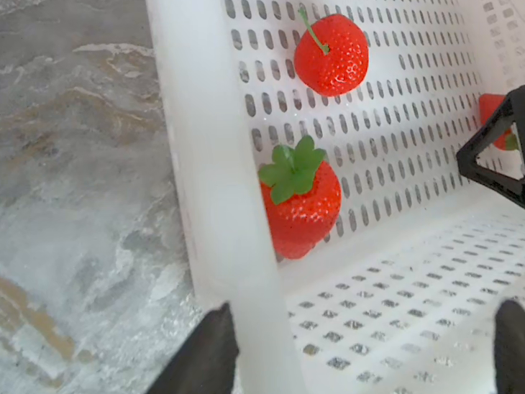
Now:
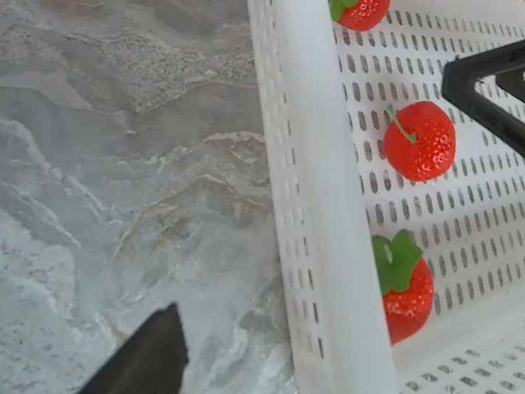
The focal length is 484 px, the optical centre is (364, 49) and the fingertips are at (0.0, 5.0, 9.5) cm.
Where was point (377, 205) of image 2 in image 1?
[287, 124]
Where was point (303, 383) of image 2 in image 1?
[201, 302]
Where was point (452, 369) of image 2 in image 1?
[366, 277]
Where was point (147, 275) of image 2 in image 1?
[2, 194]
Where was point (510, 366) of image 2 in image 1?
[422, 269]
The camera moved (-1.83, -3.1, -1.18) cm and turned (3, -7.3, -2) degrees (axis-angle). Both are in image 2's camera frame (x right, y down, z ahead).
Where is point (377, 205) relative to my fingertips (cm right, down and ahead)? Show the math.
Match in image 1: (287, 124)
Lens distortion: small, but non-square pixels can throw off triangulation
Estimated depth ≈ 25.3 cm
Right of the camera ≈ 0.7 cm
Down from the camera ≈ 7.6 cm
From the fingertips = (right, down, depth) - fingertips = (0.7, 7.6, 25.3) - (0.0, 5.0, 9.5) = (0.7, 2.6, 15.8) cm
Would closing now pinch that exact spot? no
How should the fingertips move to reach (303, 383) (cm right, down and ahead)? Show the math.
Match in image 1: (201, 302)
Lens distortion: small, but non-square pixels can throw off triangulation
Estimated depth ≈ 19.5 cm
Right of the camera ≈ -2.4 cm
Down from the camera ≈ 12.6 cm
From the fingertips = (right, down, depth) - fingertips = (-2.4, 12.6, 19.5) - (0.0, 5.0, 9.5) = (-2.4, 7.6, 10.0) cm
Would closing now pinch that exact spot? no
